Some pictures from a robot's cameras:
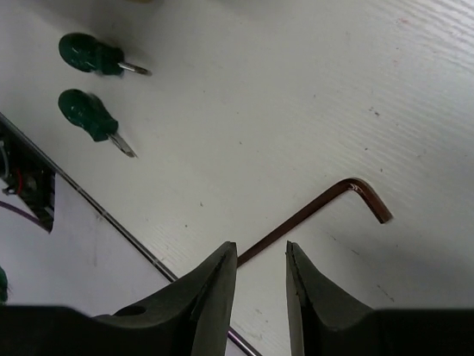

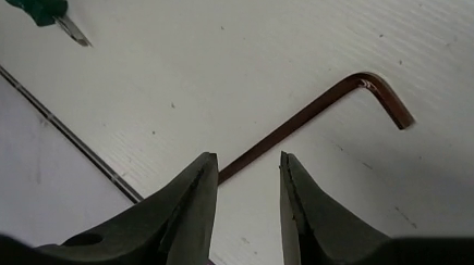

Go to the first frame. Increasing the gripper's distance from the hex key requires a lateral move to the left.
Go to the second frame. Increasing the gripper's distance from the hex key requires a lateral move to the left.
